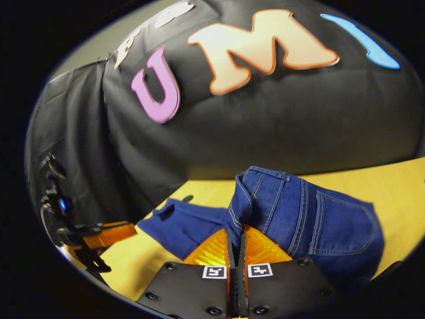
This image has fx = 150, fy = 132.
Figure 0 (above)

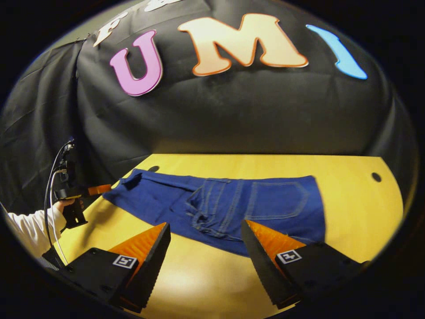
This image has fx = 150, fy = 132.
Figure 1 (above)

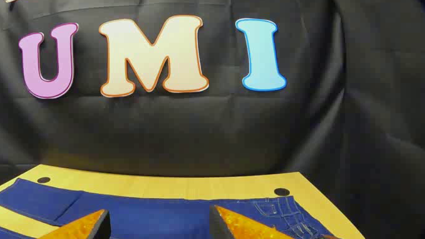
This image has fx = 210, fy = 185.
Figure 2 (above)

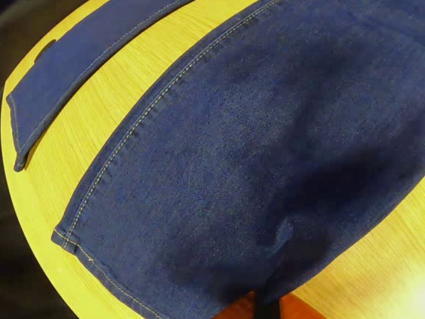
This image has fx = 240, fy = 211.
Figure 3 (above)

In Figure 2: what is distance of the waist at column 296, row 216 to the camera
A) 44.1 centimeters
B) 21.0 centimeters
A
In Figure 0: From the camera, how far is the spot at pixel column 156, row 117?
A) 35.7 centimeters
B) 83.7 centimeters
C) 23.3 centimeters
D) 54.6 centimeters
D
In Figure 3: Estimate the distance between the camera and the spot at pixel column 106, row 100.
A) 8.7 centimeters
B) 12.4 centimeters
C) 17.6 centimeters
C
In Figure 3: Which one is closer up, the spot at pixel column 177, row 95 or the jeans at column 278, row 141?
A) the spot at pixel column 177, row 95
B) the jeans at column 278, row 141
B
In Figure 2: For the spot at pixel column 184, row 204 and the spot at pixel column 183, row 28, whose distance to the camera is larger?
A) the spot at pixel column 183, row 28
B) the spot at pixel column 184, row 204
A
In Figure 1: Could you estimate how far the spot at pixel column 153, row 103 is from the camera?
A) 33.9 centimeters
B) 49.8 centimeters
B
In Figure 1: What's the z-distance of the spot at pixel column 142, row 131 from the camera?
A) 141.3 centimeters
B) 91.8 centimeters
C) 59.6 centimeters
C
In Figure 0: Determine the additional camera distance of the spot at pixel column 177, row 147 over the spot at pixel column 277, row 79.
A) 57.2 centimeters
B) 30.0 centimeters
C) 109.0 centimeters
B
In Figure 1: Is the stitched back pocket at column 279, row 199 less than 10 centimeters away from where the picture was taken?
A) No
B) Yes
A
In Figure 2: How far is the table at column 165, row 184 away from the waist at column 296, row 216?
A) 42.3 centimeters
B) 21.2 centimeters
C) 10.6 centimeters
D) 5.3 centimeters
A
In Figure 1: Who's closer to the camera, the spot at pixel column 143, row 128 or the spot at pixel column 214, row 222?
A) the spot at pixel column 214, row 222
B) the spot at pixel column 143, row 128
A
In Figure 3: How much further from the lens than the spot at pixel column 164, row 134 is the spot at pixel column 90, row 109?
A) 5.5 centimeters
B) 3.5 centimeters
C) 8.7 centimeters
B
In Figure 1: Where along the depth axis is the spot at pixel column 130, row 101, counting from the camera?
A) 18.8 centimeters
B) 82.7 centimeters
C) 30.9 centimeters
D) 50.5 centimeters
D
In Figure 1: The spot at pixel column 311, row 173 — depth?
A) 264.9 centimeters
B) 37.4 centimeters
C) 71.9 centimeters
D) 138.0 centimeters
B
